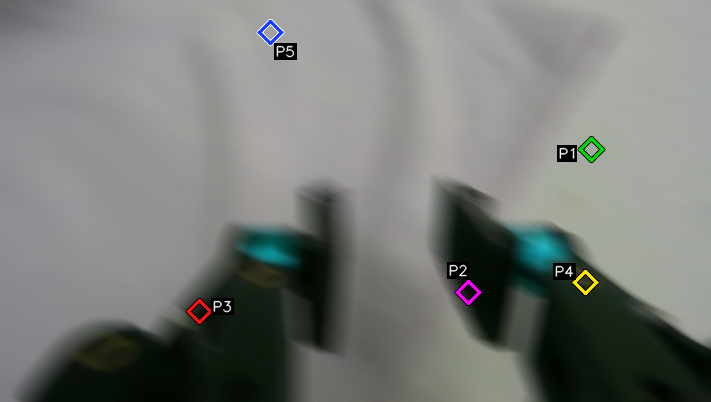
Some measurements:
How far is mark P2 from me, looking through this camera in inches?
3.4 in
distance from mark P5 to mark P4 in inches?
9.5 in
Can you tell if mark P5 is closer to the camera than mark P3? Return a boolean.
false
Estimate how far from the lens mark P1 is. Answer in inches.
6.9 in
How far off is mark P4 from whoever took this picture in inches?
2.6 in
